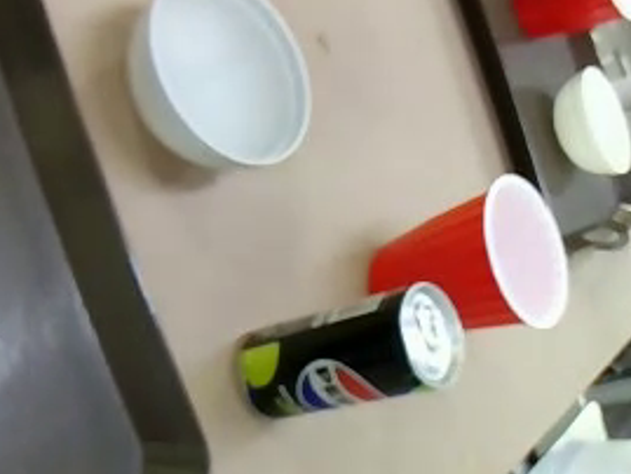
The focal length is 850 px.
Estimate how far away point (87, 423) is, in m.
0.40
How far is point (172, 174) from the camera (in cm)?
47.9
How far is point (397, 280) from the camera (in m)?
0.58
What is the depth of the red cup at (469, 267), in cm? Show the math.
Real span ≈ 8.2 cm
Endpoints: (440, 217), (503, 325)
Apparent span = √((503 - 440)² + (325 - 217)²) = 125 px
Distance = focal length × real span / apparent span = 850 × 8.2 / 125 = 55.8 cm
